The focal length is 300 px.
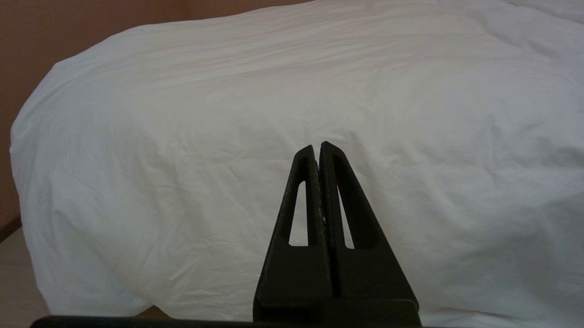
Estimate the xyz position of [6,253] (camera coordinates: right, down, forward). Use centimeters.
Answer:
(-103.7, 32.6, 108.8)

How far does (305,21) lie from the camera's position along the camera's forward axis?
1057 mm

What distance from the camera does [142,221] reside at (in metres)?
0.51

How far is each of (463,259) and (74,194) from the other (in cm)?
63.0

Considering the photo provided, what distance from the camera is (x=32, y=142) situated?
1.907 feet

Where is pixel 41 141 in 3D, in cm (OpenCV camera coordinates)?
(-46.9, -4.3, 56.2)

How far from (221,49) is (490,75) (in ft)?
1.93

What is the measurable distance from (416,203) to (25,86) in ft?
5.13

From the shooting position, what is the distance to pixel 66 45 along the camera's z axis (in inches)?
56.38

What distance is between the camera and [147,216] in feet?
1.66

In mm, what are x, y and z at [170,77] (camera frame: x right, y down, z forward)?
(-243, -172, 606)

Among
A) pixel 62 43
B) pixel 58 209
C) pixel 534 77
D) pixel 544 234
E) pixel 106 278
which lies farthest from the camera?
pixel 62 43

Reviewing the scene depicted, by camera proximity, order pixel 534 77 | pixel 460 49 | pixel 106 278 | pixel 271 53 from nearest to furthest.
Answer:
1. pixel 534 77
2. pixel 106 278
3. pixel 460 49
4. pixel 271 53

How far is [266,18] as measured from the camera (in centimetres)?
118.3

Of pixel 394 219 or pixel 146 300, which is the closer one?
pixel 394 219

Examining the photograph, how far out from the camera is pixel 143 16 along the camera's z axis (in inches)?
78.08

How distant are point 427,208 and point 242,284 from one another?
31.0 centimetres

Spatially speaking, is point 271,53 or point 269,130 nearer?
point 269,130

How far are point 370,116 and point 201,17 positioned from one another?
2.58 m

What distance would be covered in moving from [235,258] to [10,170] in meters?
1.25

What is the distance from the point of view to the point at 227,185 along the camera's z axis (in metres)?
0.48

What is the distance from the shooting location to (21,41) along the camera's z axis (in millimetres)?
1236

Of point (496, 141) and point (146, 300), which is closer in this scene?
point (496, 141)
